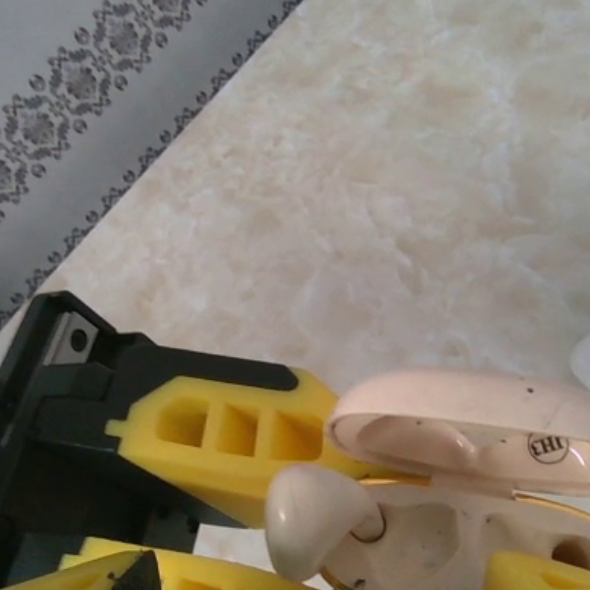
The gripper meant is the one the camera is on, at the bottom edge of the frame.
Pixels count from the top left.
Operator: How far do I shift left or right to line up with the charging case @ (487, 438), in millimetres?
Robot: right 28 mm
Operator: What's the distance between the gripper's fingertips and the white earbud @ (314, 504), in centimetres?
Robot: about 1.2 cm
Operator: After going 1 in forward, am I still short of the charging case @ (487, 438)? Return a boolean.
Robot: false
